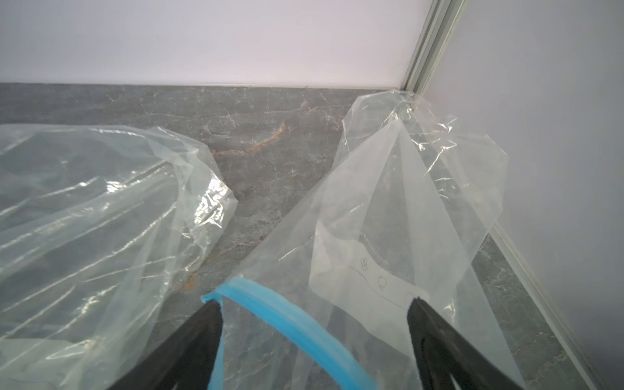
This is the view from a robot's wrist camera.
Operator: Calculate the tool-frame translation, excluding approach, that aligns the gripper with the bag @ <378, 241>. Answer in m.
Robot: 0.064 metres to the right / 0.057 metres down
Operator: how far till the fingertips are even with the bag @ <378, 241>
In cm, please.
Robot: About 11.6 centimetres
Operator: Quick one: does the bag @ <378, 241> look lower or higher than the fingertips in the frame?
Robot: Higher
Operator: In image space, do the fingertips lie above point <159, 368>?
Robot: Yes
